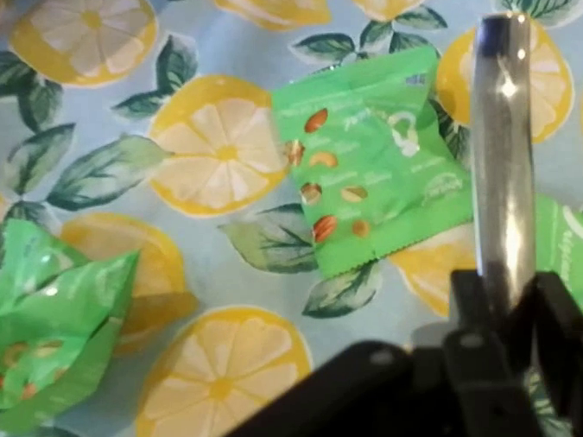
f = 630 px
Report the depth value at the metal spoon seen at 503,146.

The camera is 15 centimetres from the metal spoon seen at 503,146.

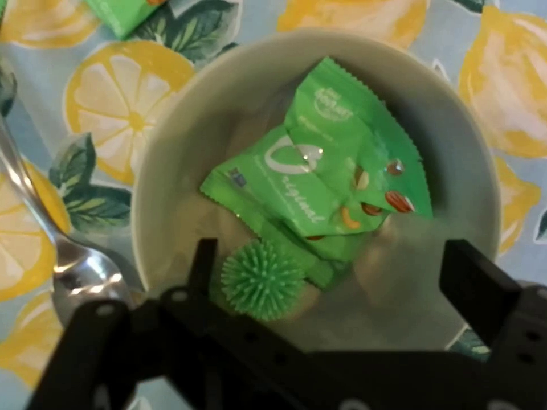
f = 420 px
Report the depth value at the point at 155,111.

The camera is 22 centimetres from the point at 155,111.

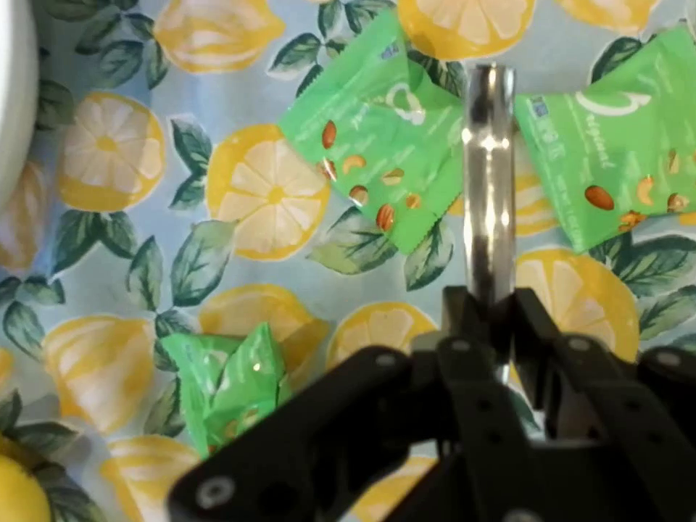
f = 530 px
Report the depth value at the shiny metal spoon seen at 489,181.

The camera is 15 centimetres from the shiny metal spoon seen at 489,181.

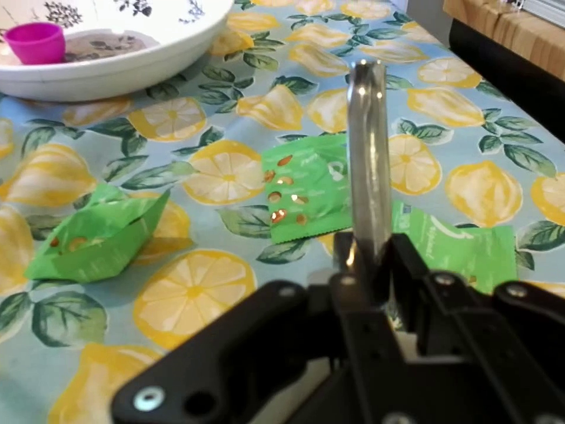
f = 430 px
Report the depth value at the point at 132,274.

The camera is 30 centimetres from the point at 132,274.

